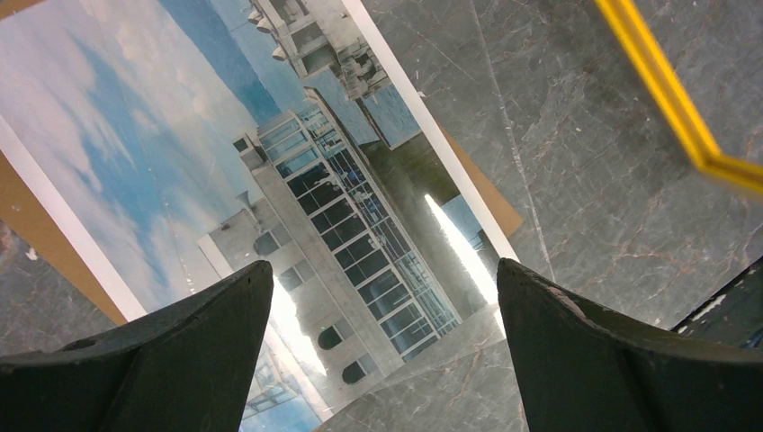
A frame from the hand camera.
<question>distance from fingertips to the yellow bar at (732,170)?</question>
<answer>My estimate: 430mm.</answer>
